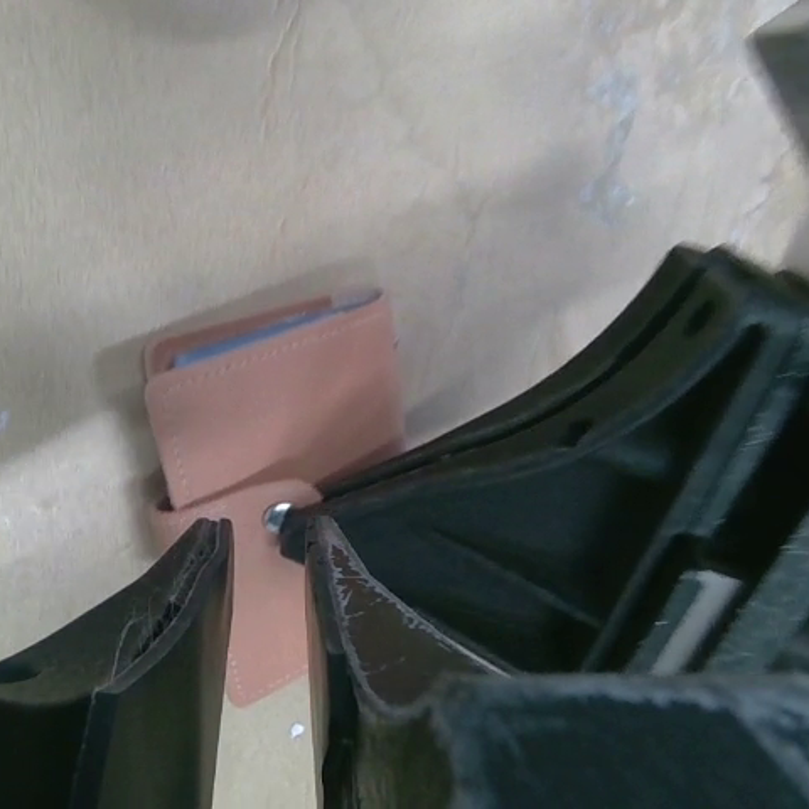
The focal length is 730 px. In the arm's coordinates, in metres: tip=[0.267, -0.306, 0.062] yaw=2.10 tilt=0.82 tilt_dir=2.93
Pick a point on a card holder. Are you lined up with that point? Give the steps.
Card holder: pixel (277, 413)
Where the gripper would land if lowered straight down: (171, 472)
Gap right in the picture ≈ 0.028 m
Gap up in the picture ≈ 0.012 m
Picture right, in the arm's axes = (cos(yaw), sin(yaw)) = (cos(2.10), sin(2.10)) = (-0.505, 0.863)
Picture up, in the arm's axes = (-sin(yaw), cos(yaw)) = (-0.863, -0.505)
Move = gap right × picture right + gap up × picture up = 0.028 × (-0.505, 0.863) + 0.012 × (-0.863, -0.505) = (-0.024, 0.018) m
New position = tip + move = (0.267, -0.306) + (-0.024, 0.018) = (0.243, -0.288) m
Length of the move = √((-0.024)² + 0.018²) = 0.030 m
Lined up (within 0.02 m)? 0.030 ≥ 0.02, so no
